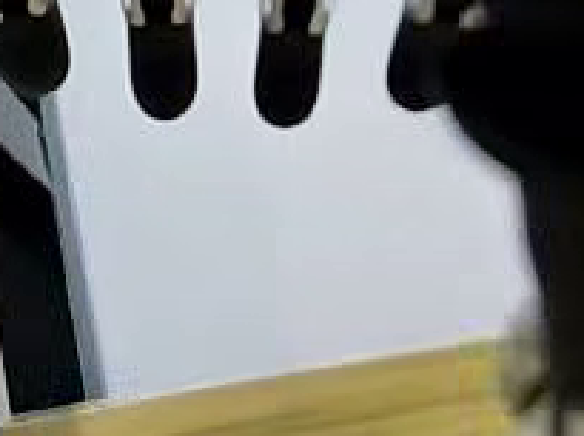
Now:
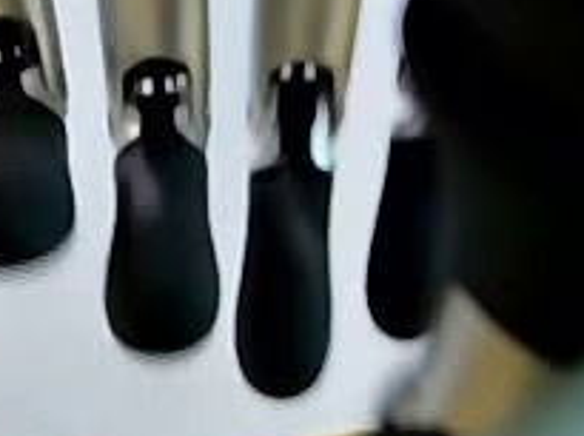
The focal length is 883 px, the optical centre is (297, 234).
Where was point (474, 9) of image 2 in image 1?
on the gripper
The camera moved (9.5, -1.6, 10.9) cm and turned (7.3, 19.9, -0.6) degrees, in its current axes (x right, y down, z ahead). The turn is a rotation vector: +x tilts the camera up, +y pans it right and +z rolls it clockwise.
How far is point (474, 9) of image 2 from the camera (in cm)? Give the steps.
Same point in image 1: it moves with the camera, so can't triangulate
Estimated depth: about 5.2 cm
